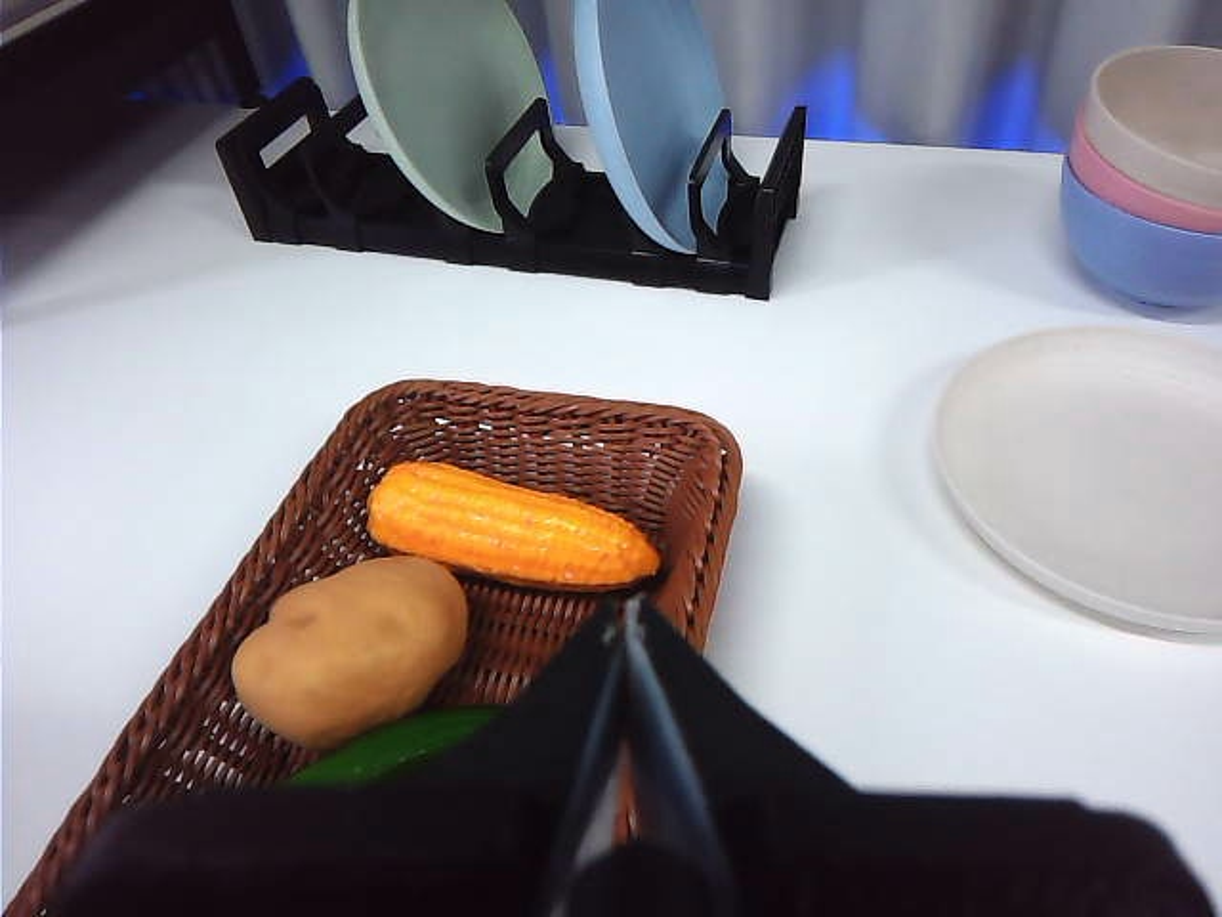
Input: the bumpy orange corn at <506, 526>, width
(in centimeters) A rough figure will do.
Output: 4 cm
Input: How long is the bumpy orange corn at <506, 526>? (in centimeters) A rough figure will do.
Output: 13 cm
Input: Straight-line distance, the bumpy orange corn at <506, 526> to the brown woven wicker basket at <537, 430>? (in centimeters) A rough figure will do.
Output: 7 cm
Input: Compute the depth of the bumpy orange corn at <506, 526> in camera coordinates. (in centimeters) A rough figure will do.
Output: 37 cm
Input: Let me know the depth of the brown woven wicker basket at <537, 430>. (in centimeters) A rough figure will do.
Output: 42 cm
